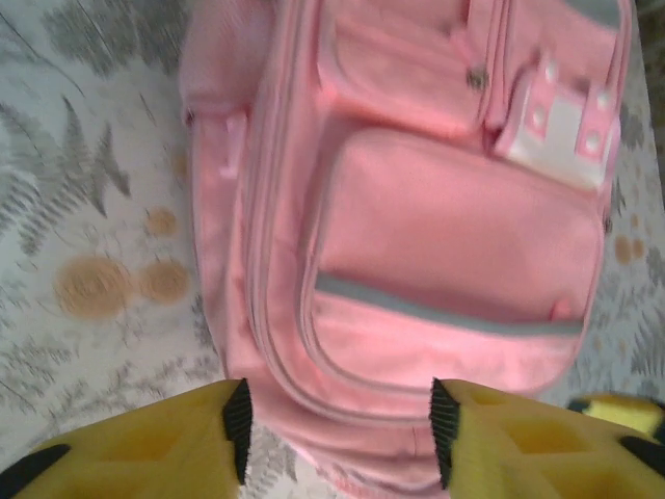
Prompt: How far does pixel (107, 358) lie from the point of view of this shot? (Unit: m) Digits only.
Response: 0.249

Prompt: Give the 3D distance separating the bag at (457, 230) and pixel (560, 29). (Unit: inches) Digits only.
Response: 7.1

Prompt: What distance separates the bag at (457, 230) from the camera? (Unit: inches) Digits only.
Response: 9.5

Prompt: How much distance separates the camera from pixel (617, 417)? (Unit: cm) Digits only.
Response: 31.6

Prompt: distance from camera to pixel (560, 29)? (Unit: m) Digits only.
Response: 0.289

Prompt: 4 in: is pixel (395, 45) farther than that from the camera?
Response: Yep.

